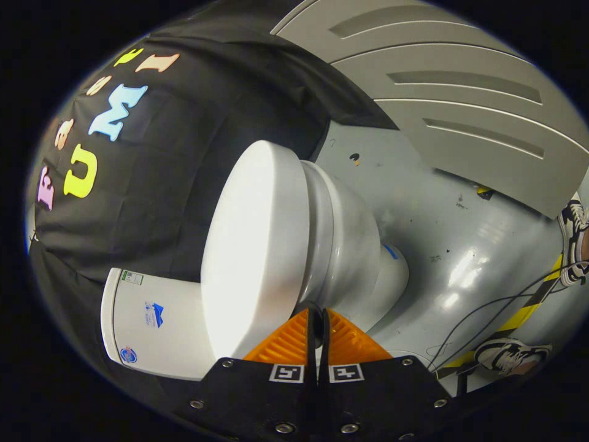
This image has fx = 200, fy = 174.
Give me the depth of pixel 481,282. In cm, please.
27.6 centimetres
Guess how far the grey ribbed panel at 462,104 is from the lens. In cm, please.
14.4 centimetres
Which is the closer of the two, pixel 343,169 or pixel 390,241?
Pixel 390,241
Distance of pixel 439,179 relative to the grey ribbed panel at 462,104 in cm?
33.6 centimetres
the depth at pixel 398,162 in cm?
54.5 centimetres
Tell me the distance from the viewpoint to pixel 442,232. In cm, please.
39.6 centimetres
